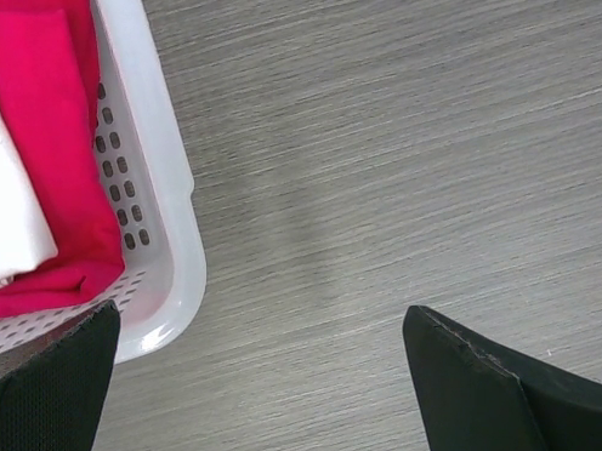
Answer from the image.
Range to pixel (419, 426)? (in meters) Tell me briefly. That's 0.311 m.
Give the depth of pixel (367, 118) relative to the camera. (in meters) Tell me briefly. The depth is 0.308 m.
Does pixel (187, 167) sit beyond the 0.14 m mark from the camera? Yes.
